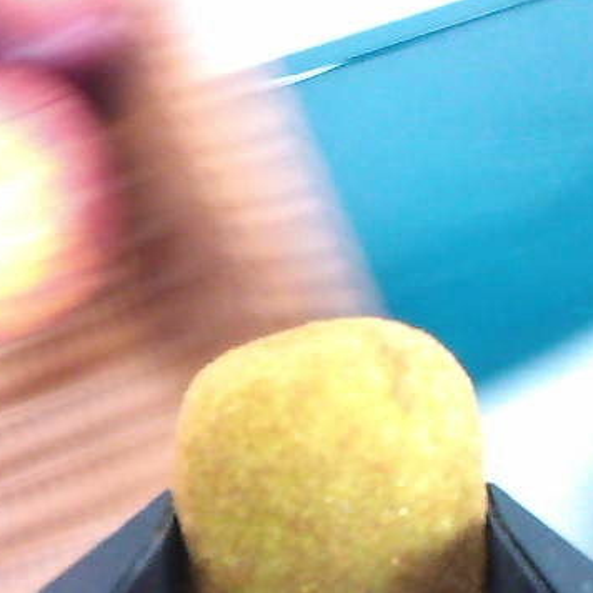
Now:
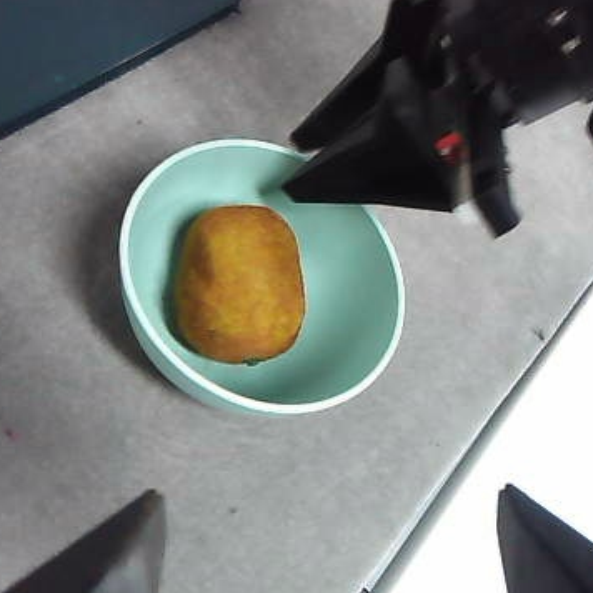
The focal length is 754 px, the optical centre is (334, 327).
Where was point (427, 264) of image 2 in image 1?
out of view
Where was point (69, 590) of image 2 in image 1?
on the gripper
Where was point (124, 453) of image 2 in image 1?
out of view
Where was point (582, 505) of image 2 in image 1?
out of view
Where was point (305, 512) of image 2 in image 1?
out of view
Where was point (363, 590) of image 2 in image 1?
out of view
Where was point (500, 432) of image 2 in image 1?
out of view
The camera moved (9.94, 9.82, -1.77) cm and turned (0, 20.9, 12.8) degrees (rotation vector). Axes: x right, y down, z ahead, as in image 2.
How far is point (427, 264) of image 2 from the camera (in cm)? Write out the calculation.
Match in image 1: out of view, so can't triangulate
Depth by eye ≈ 41.4 cm
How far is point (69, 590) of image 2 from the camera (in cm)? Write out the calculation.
Match in image 1: it moves with the camera, so can't triangulate
Depth by eye ≈ 8.9 cm
